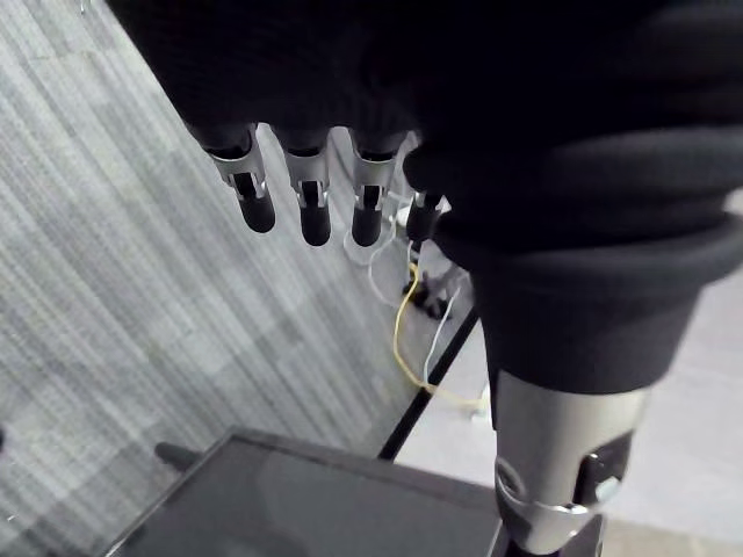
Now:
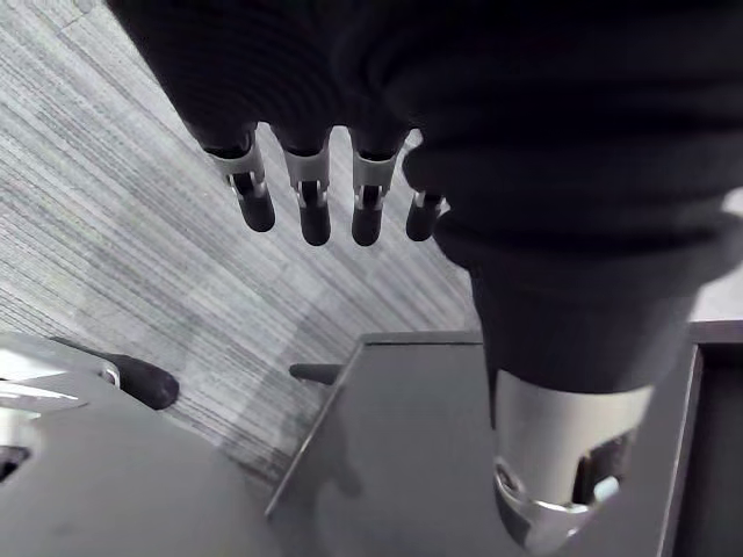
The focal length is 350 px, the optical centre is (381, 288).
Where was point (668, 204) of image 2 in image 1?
on the gripper
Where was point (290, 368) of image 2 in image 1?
[157, 446]
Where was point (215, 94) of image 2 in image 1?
on the gripper
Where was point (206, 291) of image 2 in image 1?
[82, 339]
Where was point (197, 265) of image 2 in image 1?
[84, 309]
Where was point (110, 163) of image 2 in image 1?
[27, 188]
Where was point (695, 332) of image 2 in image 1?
hidden
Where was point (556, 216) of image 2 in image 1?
on the gripper
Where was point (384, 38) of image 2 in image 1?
on the gripper
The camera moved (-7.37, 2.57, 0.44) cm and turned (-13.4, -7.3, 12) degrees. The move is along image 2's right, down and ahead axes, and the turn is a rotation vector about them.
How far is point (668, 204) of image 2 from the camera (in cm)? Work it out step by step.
Match in image 1: it moves with the camera, so can't triangulate
Depth ≈ 4.2 cm
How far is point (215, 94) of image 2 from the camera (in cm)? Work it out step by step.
Match in image 1: it moves with the camera, so can't triangulate
Depth ≈ 7.4 cm
